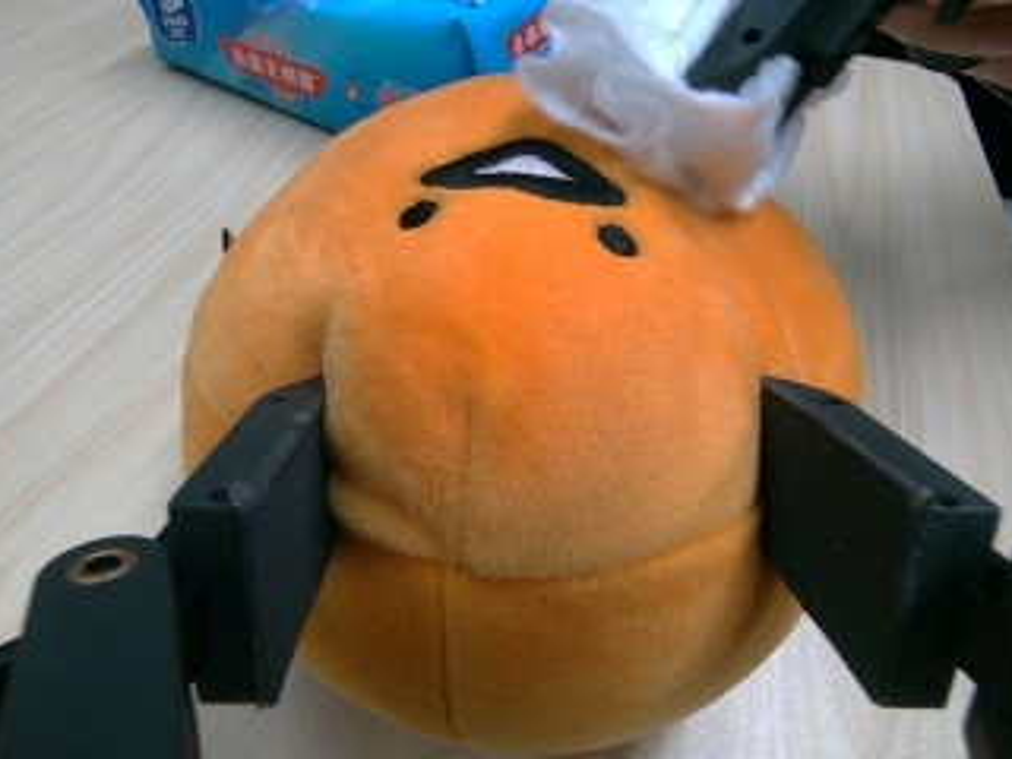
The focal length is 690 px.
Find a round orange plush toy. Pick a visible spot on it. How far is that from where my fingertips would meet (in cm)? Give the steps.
Where the fingertips would meet: pixel (542, 425), depth: about 11.4 cm
Round orange plush toy: pixel (526, 460), depth: about 7.4 cm
Forward = object depth - fingertip depth = 7.4 - 11.4 = -4.0 cm
Right of the fingertips: about -0.5 cm
Down from the fingertips: about 0.1 cm
Straight-line distance = sqrt(forward^2 + right^2 + down^2) = sqrt((-4.0)^2 + (-0.5)^2 + 0.1^2) = 4.0 cm
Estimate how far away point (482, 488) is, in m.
0.074
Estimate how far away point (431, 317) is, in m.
0.078
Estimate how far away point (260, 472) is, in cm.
6.7
